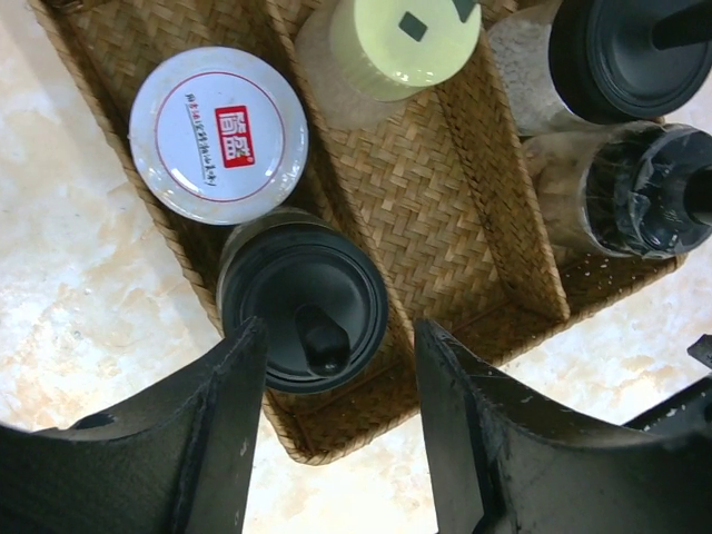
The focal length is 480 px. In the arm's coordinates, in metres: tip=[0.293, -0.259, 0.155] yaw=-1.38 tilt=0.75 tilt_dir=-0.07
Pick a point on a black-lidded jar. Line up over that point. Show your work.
Black-lidded jar: at (300, 278)
Spot straight below the gripper: (339, 329)
Error right in the picture: about -0.008 m
Error up in the picture: about 0.012 m
Picture right, in the arm's axes = (cos(yaw), sin(yaw)) = (cos(-1.38), sin(-1.38)) = (0.190, -0.982)
Picture up, in the arm's axes = (-sin(yaw), cos(yaw)) = (0.982, 0.190)
Move = error right * picture right + error up * picture up = -0.008 * (0.190, -0.982) + 0.012 * (0.982, 0.190) = (0.010, 0.010) m
Target = tip + move = (0.293, -0.259) + (0.010, 0.010) = (0.303, -0.249) m
Distance to move = sqrt(0.010^2 + 0.010^2) = 0.014 m
Lined up already (within 0.02 m)? 0.014 < 0.02, so yes
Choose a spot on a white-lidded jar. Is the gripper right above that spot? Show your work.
White-lidded jar: at (218, 128)
Spot straight below the gripper: (339, 329)
Error right in the picture: about -0.035 m
Error up in the picture: about 0.064 m
Picture right, in the arm's axes = (cos(yaw), sin(yaw)) = (cos(-1.38), sin(-1.38)) = (0.190, -0.982)
Picture up, in the arm's axes = (-sin(yaw), cos(yaw)) = (0.982, 0.190)
Move = error right * picture right + error up * picture up = -0.035 * (0.190, -0.982) + 0.064 * (0.982, 0.190) = (0.056, 0.047) m
Target = tip + move = (0.293, -0.259) + (0.056, 0.047) = (0.349, -0.212) m
Distance to move = sqrt(0.056^2 + 0.047^2) = 0.073 m
Lined up (within 0.02 m)? 0.073 >= 0.02, so no
